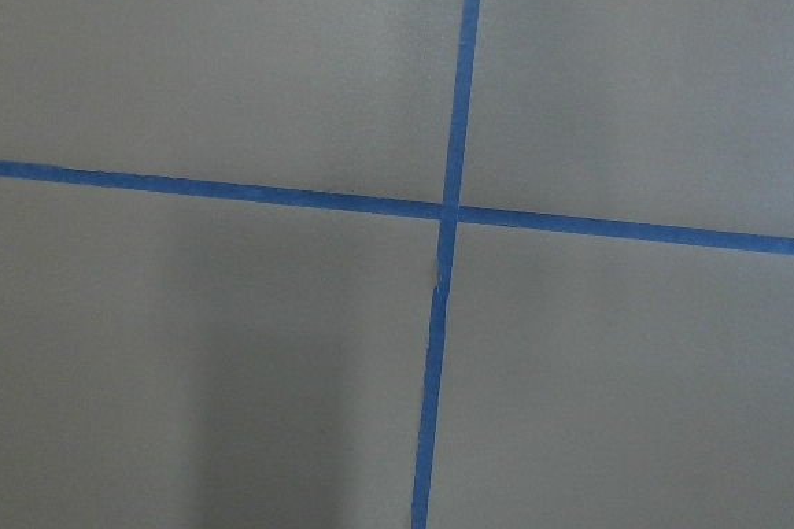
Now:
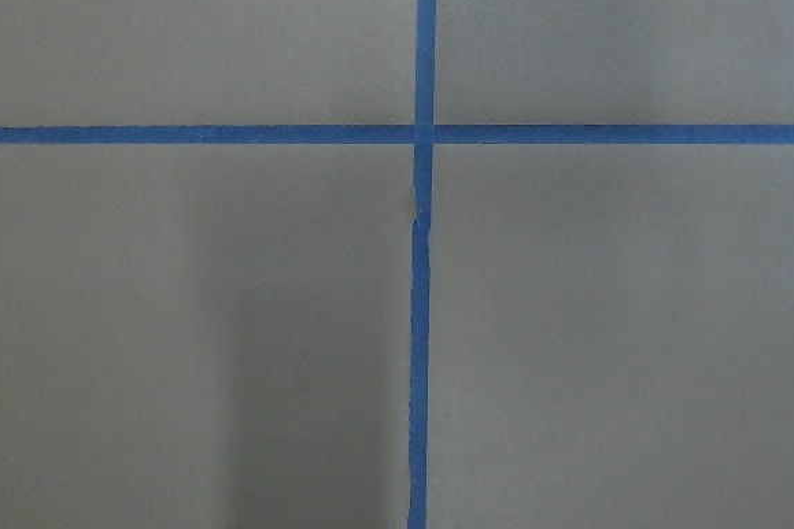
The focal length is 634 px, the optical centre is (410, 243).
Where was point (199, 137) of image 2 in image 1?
[247, 195]
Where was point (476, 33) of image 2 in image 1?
[502, 131]
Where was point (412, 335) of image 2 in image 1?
[424, 390]
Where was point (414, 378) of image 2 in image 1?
[423, 430]
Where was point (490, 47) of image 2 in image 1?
[513, 144]
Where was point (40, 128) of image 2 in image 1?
[97, 172]
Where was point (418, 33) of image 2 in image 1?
[452, 125]
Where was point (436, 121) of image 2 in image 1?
[462, 202]
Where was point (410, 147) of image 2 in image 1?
[437, 222]
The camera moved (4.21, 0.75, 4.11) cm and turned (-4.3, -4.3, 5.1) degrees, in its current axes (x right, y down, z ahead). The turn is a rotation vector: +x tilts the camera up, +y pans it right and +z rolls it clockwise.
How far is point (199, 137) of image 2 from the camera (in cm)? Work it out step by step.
In image 1: (247, 195)
Lens distortion: small
Without the rotation = (247, 195) rotated by (4.3, 4.3, -5.1) degrees = (290, 161)
Parallax in x = 290 - 199 = 91 px
Pixels from centre = 290 - 410 = -120 px
Depth = (focal length * move right - pixels from centre * move ahead) / parallax = (634 * 4.21 - (-120) * 4.11) / 91 = (2669.14 - (-493.2)) / 91 = 3162.34 / 91 = 34.8 cm
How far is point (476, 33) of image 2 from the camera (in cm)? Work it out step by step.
In image 1: (502, 131)
Lens distortion: small
Without the rotation = (502, 131) rotated by (4.3, 4.3, -5.1) degrees = (540, 69)
Parallax in x = 540 - 476 = 64 px
Pixels from centre = 540 - 410 = 130 px
Depth = (focal length * move right - pixels from centre * move ahead) / parallax = (634 * 4.21 - 130 * 4.11) / 64 = (2669.14 - 534.3) / 64 = 2134.84 / 64 = 33.4 cm
